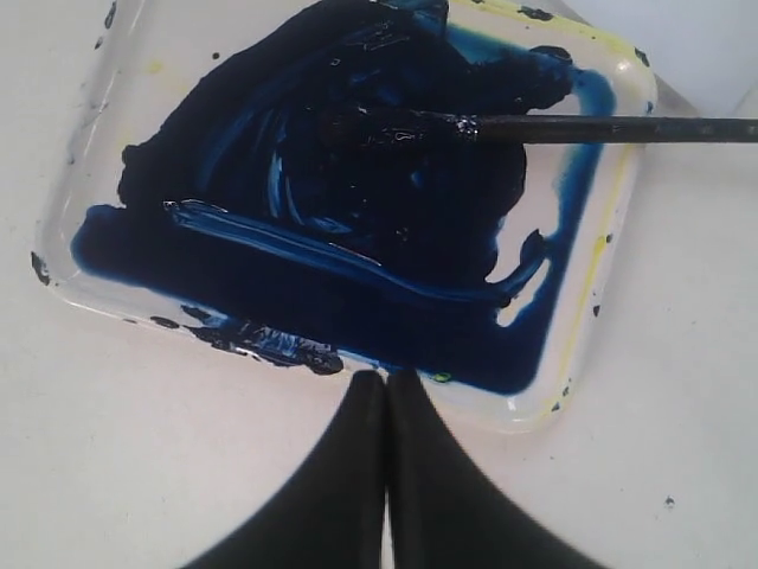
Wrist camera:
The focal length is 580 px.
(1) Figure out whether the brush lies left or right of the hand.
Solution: Left.
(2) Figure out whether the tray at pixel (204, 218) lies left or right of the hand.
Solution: Left.
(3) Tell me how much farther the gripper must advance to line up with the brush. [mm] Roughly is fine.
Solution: 188 mm.
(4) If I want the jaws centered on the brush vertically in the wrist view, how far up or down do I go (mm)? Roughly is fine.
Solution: Up 32 mm.
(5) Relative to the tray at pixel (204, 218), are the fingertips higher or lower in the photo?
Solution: Lower.
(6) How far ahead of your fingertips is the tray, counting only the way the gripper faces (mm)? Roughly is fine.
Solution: 170 mm.
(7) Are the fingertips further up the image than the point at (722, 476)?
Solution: Yes.
